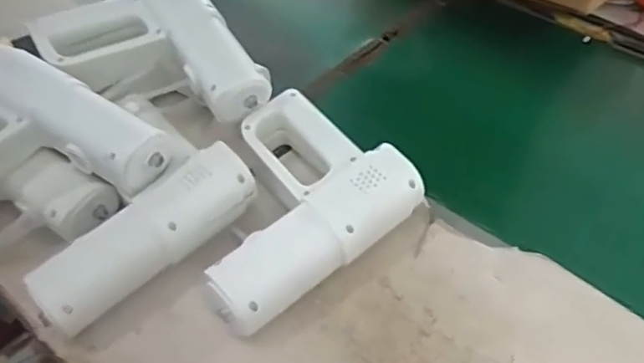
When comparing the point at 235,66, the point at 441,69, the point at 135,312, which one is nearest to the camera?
the point at 135,312

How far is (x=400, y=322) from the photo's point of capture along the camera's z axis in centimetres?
52.7

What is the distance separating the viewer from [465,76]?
2.756 feet

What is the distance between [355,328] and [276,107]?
24.5 cm

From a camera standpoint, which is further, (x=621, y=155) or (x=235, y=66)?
(x=621, y=155)

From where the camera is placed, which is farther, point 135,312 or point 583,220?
point 583,220

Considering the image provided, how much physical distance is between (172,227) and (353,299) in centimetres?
17.1

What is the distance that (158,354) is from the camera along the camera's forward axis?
1.641 ft

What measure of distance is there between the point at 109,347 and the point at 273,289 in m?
0.151

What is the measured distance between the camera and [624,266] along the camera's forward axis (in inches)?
33.04

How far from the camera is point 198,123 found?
2.354ft

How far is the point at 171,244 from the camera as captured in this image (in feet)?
1.774

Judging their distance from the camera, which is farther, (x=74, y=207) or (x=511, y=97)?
(x=511, y=97)

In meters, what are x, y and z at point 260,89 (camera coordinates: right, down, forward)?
(-0.063, -0.093, 0.618)

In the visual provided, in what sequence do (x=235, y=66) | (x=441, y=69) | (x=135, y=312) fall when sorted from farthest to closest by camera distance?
(x=441, y=69)
(x=235, y=66)
(x=135, y=312)

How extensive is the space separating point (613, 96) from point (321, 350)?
58.4cm

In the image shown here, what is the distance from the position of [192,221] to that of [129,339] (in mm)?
114

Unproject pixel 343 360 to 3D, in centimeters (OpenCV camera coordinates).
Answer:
(1.8, 14.9, 50.5)

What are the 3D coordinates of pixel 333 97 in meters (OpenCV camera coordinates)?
(0.014, -0.107, 0.777)

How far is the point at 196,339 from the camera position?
0.507 m

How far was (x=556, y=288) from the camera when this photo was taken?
532mm

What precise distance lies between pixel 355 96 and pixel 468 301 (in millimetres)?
346

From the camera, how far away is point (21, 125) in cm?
58.1
